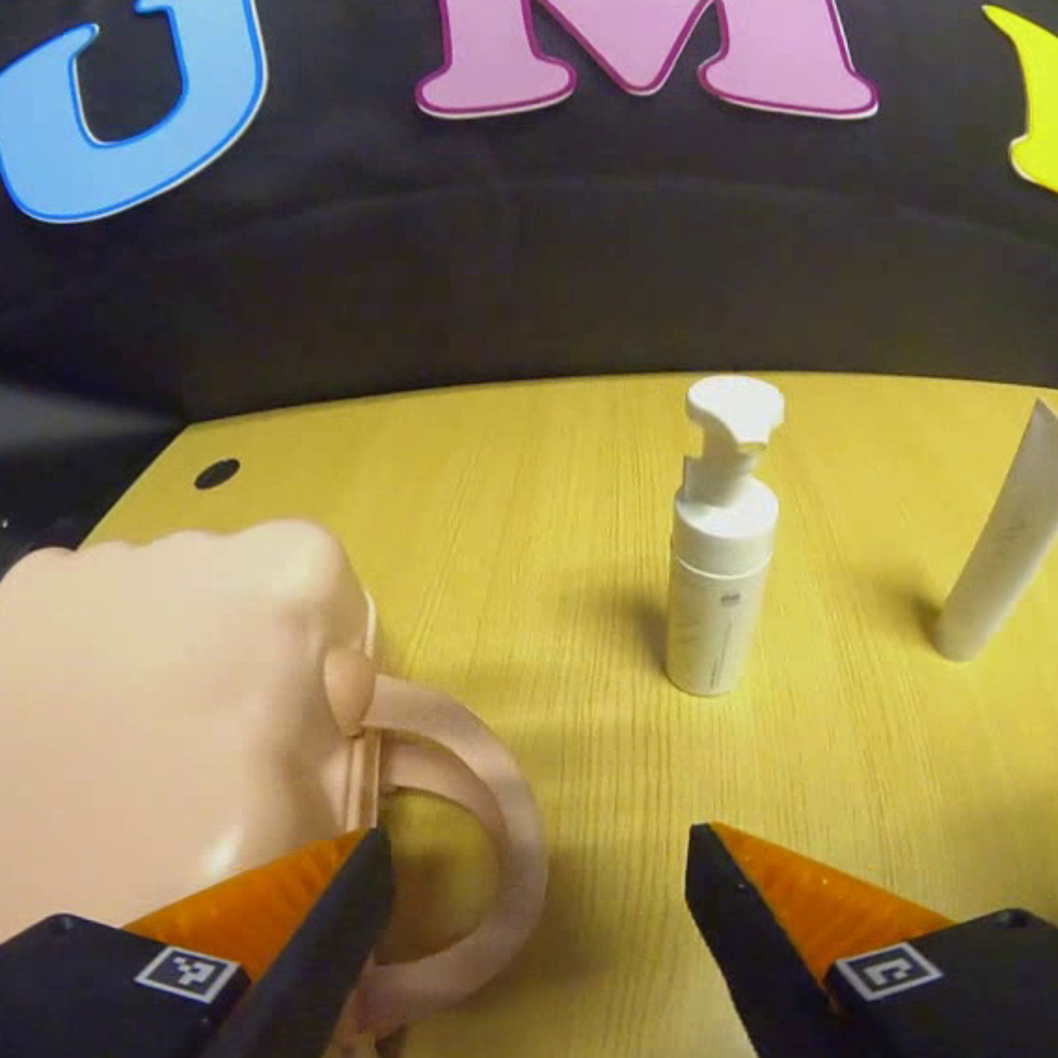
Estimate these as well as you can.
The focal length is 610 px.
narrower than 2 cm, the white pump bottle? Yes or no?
No
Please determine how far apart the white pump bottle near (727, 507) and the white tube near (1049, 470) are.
Around 15.7 cm
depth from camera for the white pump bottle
Around 23.1 cm
